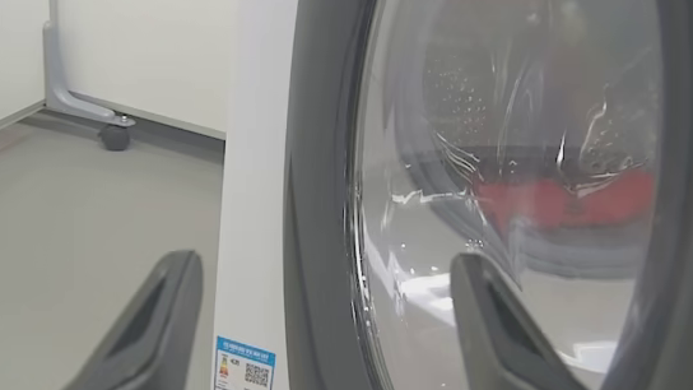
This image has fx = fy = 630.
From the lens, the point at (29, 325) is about 0.758 m away.
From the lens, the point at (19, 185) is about 1.028 m away.
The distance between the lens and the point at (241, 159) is 0.511 m.
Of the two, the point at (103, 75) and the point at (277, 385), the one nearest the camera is the point at (277, 385).
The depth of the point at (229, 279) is 0.561 m.
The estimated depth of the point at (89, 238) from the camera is 0.936 m.
